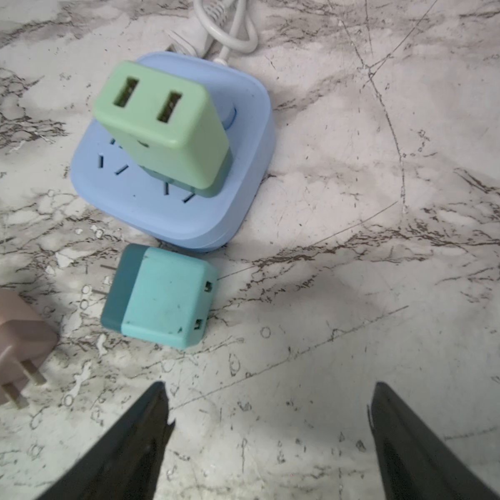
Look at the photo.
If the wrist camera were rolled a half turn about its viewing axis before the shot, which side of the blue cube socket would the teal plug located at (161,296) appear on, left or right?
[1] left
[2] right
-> 2
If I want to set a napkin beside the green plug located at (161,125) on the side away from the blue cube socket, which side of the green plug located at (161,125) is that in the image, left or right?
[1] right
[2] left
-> 2
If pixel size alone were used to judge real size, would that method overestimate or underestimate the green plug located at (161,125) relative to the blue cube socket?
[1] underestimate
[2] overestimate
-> 2
